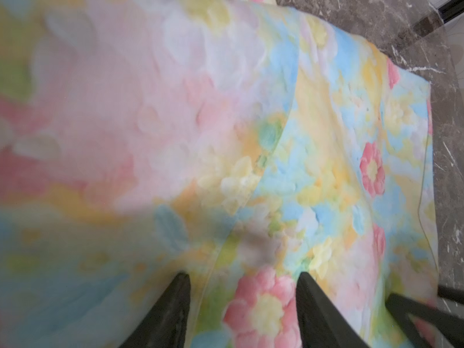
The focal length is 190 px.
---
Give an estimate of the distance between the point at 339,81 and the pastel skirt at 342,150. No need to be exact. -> approximately 5 centimeters
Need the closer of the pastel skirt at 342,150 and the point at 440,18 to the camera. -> the pastel skirt at 342,150
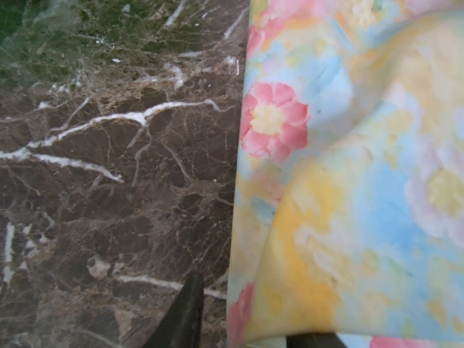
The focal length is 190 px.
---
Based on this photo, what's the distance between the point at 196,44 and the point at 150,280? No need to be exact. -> approximately 17 centimeters
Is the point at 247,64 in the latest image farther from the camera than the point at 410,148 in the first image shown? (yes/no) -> no
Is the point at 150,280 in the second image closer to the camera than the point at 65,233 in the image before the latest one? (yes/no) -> no
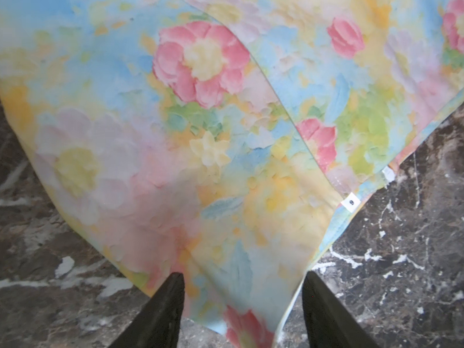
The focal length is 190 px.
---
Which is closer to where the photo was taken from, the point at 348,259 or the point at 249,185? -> the point at 249,185
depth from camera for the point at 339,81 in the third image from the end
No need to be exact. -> approximately 15 centimeters
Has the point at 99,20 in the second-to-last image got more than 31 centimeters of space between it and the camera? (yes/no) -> no
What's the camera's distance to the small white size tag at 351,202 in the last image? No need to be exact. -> approximately 13 centimeters
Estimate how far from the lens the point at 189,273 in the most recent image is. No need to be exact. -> approximately 10 centimeters
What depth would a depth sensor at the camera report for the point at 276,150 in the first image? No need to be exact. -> approximately 11 centimeters
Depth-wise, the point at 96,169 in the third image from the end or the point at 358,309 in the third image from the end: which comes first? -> the point at 96,169 in the third image from the end
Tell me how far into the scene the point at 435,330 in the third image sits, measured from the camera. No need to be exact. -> approximately 15 centimeters
